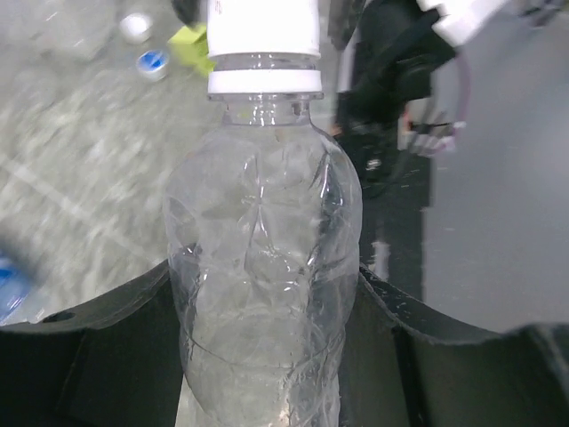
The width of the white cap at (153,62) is 3 cm.
